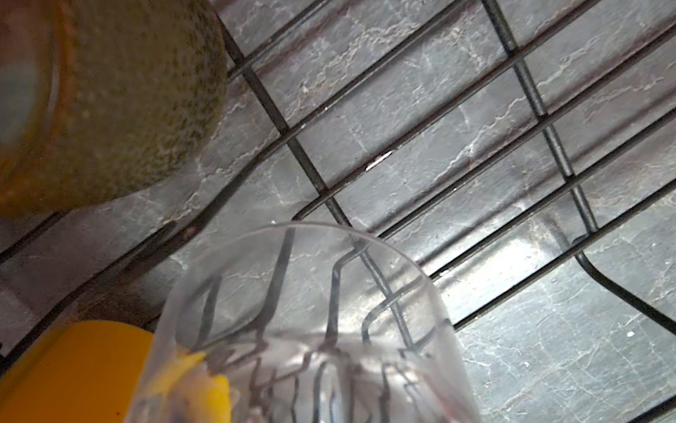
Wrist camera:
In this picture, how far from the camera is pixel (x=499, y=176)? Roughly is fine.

I'd say 18 centimeters.

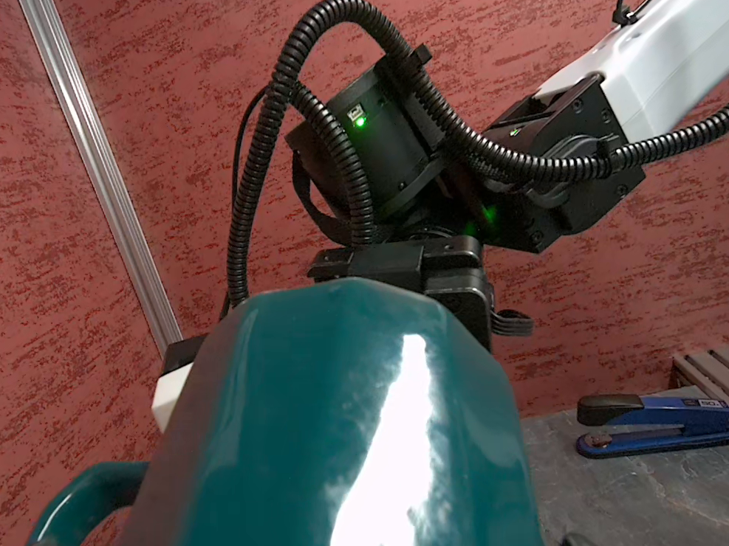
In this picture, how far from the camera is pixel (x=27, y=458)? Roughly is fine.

I'd say 50 centimeters.

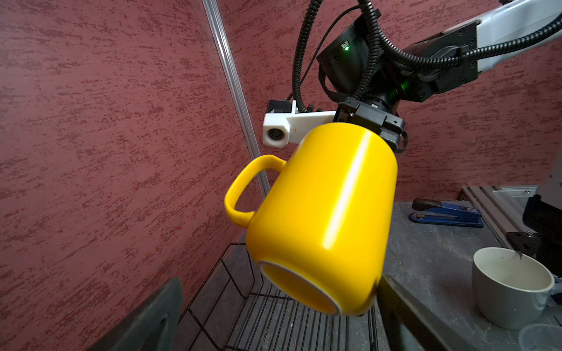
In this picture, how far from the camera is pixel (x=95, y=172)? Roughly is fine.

I'd say 38 centimeters.

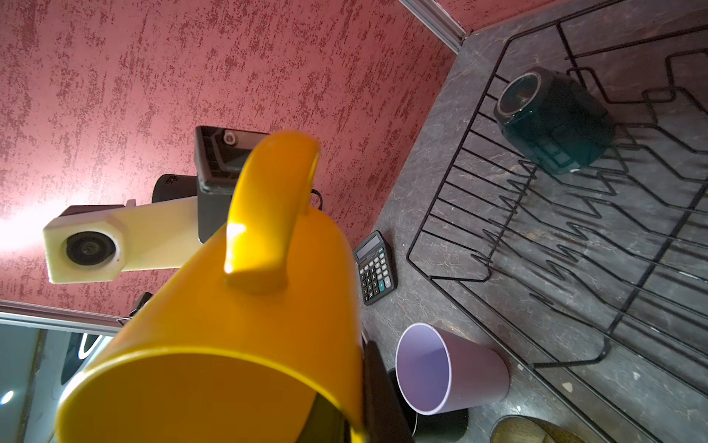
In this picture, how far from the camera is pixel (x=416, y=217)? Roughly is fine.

I'd say 58 centimeters.

